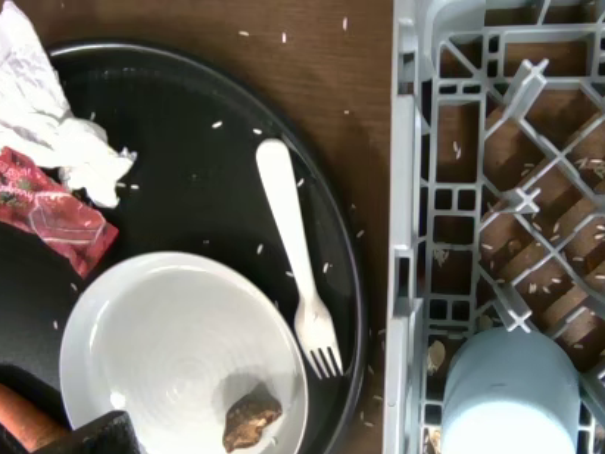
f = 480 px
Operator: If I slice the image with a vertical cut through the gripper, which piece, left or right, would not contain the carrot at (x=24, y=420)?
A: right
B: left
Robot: A
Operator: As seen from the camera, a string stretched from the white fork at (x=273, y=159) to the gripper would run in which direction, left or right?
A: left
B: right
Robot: B
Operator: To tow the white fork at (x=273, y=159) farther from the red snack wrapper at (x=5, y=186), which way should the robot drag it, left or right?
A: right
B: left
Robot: A
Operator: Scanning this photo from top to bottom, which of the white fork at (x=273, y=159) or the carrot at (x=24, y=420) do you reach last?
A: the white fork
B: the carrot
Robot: B
